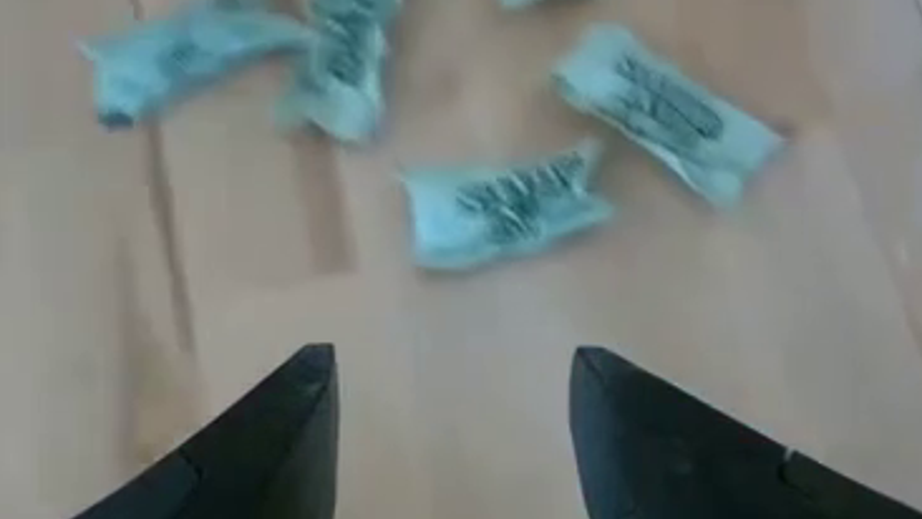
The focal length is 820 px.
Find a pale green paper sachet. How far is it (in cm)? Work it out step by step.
Pixel: (495, 215)
Edges: (413, 225), (589, 194)
Span in the image = √((589 - 413)² + (225 - 194)²) = 179 px
True span ≈ 4.3 cm
Depth = focal length · true span / span in the image = 820 · 4.3 / 179 = 19.7 cm
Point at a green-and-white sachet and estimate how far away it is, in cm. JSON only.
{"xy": [333, 96], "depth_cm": 21.1}
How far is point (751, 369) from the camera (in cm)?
19.7
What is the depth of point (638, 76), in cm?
20.7
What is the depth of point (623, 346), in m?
0.199
